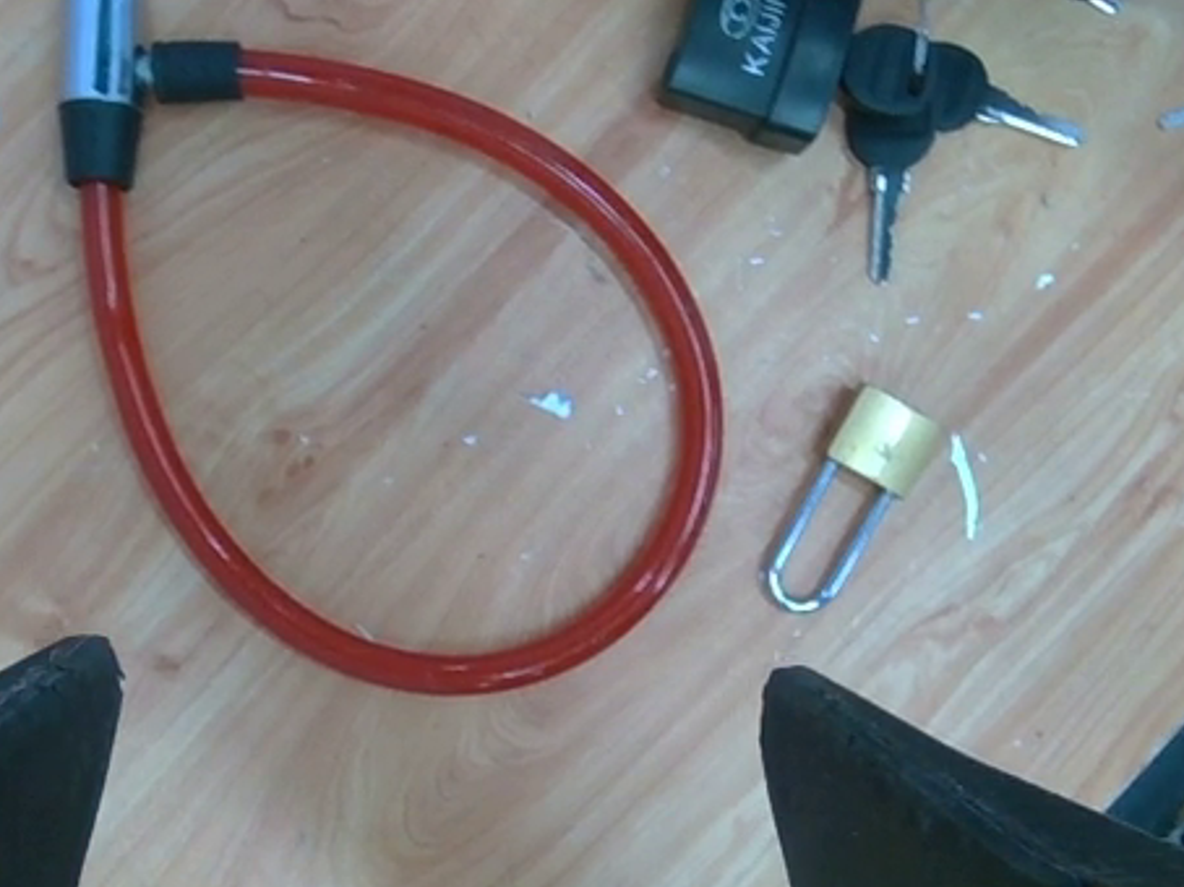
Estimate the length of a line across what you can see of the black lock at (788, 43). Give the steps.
Actual size ≈ 4.8 cm
Opposite edges: (688, 10), (844, 62)
Size in pixels = √((844 - 688)² + (62 - 10)²) = 164 px
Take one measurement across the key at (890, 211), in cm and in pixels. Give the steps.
Actual size ≈ 4.7 cm
Opposite edges: (890, 118), (890, 272)
Size in pixels = 272 - 118 = 154 px
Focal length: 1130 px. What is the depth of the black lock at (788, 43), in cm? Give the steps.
Distance from the camera = focal length · actual size / size in pixels = 1130 · 4.8 / 164 = 33.1 cm
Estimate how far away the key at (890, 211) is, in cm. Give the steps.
Distance from the camera = focal length · actual size / size in pixels = 1130 · 4.7 / 154 = 34.5 cm
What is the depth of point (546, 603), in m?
0.355
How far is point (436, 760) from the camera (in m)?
0.354
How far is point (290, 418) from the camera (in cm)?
34.7
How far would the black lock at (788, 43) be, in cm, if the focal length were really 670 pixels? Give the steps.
Distance from the camera = focal length · actual size / size in pixels = 670 · 4.8 / 164 = 19.6 cm
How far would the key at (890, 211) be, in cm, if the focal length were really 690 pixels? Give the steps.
Distance from the camera = focal length · actual size / size in pixels = 690 · 4.7 / 154 = 21.1 cm
